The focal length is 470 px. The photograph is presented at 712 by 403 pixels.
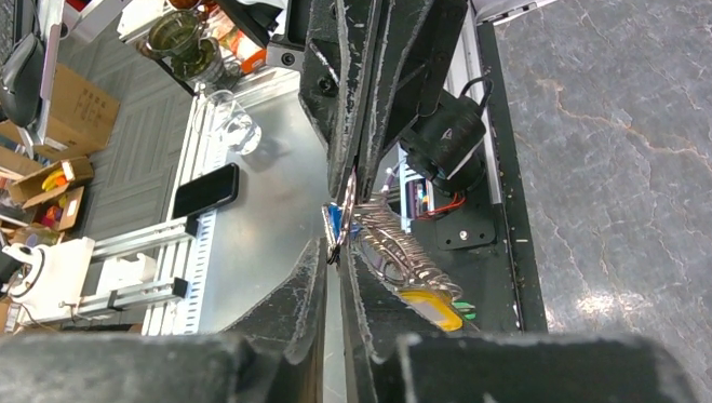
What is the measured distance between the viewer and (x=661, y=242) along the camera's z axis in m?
0.466

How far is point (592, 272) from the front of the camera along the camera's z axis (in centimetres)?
48.4

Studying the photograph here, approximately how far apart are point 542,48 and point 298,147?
390 millimetres

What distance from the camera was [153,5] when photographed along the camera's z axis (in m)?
1.071

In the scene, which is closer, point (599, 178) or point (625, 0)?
point (599, 178)

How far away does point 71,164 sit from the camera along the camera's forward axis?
2526 mm

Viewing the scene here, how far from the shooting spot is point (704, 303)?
430 millimetres

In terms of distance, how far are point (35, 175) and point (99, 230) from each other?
0.637 meters

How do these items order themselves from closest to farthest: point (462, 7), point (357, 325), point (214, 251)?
point (357, 325)
point (462, 7)
point (214, 251)

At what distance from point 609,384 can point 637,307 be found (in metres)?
0.499

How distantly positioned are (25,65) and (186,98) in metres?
2.117

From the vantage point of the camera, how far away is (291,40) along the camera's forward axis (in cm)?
20.3

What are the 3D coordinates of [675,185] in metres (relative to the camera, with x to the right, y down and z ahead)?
(0.325, -0.017, 0.481)

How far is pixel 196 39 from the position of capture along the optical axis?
845 mm

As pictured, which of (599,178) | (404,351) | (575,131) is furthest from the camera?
(575,131)

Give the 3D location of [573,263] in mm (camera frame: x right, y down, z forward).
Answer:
(228, 65, 497)

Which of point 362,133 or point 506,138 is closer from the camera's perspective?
point 362,133

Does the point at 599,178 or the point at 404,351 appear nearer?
the point at 404,351

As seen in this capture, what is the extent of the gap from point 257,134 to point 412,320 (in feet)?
2.497

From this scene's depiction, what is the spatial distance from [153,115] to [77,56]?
159.5 centimetres

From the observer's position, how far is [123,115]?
9.062 feet

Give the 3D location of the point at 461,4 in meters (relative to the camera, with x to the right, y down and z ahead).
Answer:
(0.042, -0.078, 0.185)

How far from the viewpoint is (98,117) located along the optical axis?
8.911 feet
